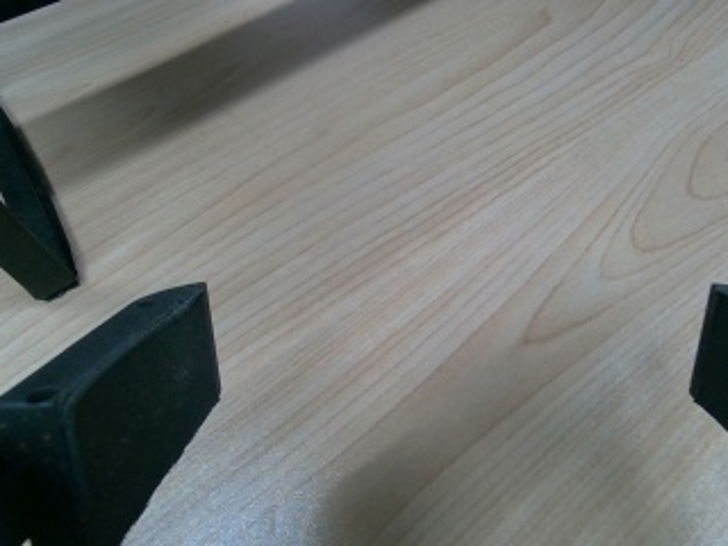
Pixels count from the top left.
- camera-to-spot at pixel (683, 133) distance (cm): 18.1
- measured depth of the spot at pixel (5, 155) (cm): 25.9
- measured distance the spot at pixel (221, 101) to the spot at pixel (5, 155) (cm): 10.8
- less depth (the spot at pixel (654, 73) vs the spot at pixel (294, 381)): spot at pixel (294, 381)
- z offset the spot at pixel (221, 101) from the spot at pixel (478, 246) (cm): 10.1
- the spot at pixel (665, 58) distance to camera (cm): 21.4
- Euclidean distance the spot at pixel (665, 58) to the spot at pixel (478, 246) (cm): 14.2
